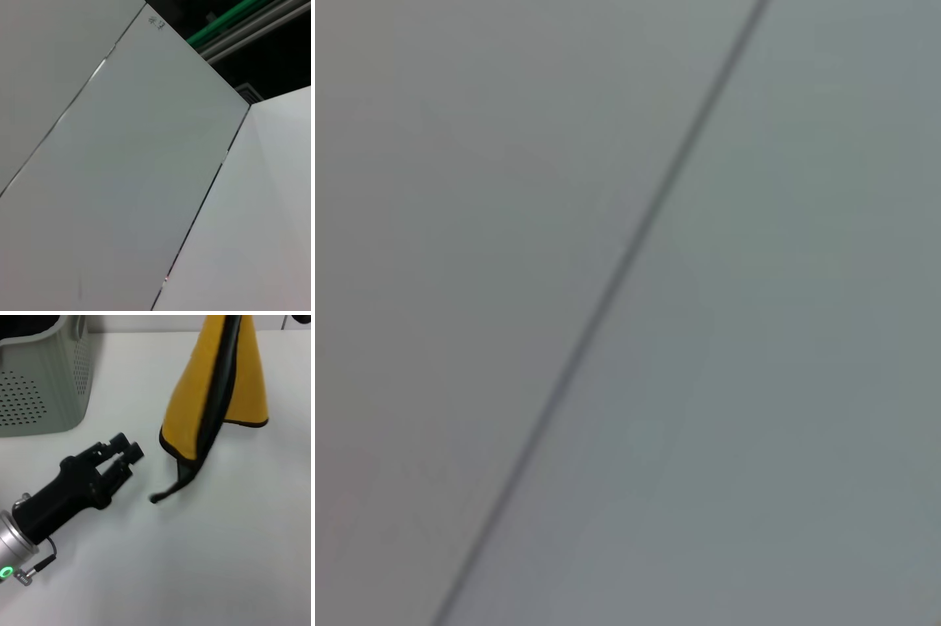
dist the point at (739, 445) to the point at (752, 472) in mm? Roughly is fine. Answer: ~18 mm
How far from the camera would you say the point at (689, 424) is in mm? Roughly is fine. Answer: ~642 mm
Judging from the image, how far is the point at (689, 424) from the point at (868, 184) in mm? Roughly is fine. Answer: ~125 mm
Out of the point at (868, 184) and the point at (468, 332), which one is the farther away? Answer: the point at (868, 184)
